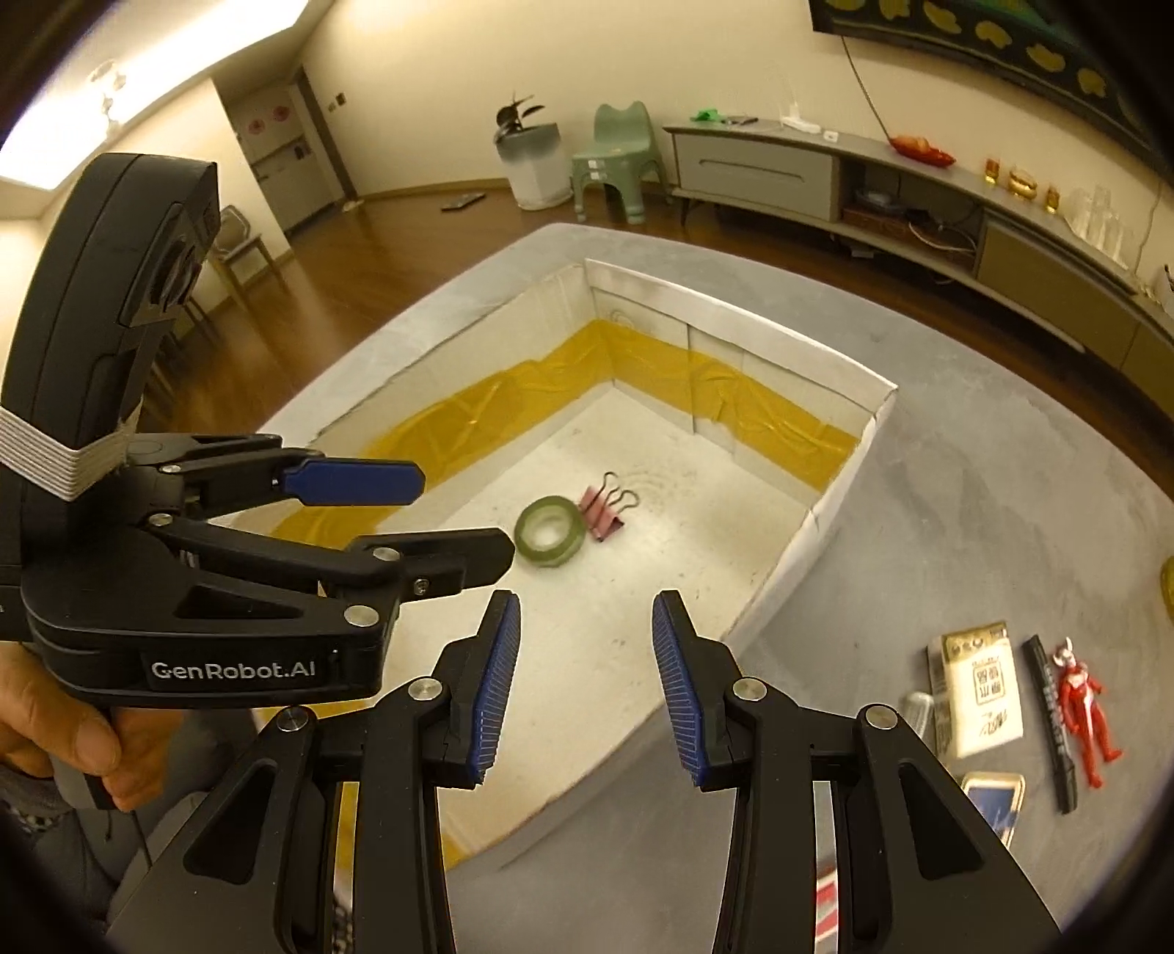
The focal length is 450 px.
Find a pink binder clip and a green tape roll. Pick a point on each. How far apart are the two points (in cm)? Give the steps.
Pink binder clip: at (601, 508), depth ≈ 29.4 cm
Green tape roll: at (552, 528), depth ≈ 29.8 cm
Gap across the image ≈ 3.5 cm
Depth gap = 29.8 − 29.4 = 0.4 cm
Straight-line distance = √(gap across the image² + depth gap²) = √(3.5² + 0.4²) = 3.5 cm
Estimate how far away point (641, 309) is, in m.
0.278
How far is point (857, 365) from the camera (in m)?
0.179
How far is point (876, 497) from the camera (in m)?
0.267
